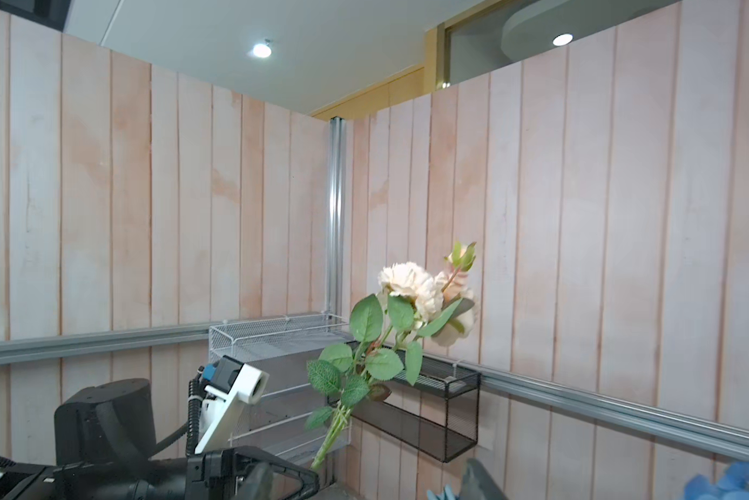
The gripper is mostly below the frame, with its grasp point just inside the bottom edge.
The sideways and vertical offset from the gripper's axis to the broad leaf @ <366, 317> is 0.5 centimetres to the right and 12.3 centimetres down.
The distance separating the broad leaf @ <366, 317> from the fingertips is 28.8 centimetres.
